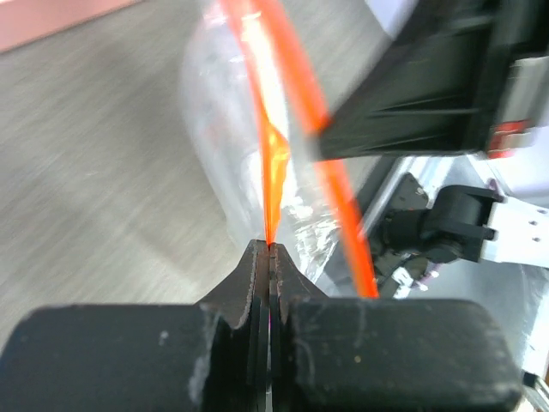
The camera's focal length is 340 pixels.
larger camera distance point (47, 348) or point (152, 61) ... point (152, 61)
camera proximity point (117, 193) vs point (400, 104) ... point (400, 104)
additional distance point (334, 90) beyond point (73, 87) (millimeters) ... 167
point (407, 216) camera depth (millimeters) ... 466
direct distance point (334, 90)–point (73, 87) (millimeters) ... 322
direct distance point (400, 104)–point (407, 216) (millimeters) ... 328
